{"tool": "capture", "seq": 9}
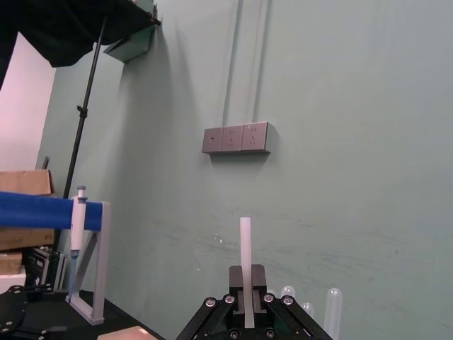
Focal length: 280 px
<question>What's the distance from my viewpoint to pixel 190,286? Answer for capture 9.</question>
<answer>37.4 in</answer>
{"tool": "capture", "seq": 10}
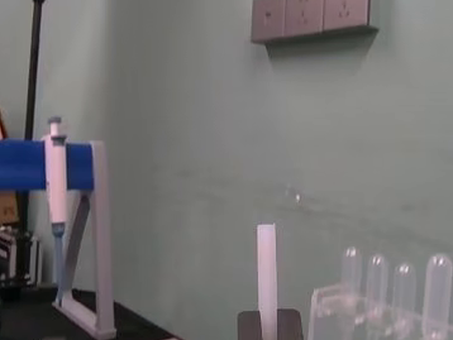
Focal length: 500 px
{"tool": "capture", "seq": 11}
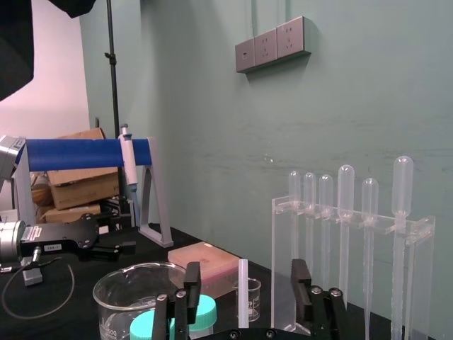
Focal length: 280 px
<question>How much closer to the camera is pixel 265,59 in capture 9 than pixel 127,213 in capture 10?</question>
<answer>16.8 in</answer>
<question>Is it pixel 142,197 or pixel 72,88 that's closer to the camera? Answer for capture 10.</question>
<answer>pixel 142,197</answer>
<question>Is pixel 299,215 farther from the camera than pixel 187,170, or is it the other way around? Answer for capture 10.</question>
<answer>pixel 187,170</answer>
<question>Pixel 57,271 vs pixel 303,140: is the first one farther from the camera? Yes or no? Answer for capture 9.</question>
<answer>yes</answer>
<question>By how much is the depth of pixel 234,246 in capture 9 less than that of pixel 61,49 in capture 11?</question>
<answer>56.1 in</answer>
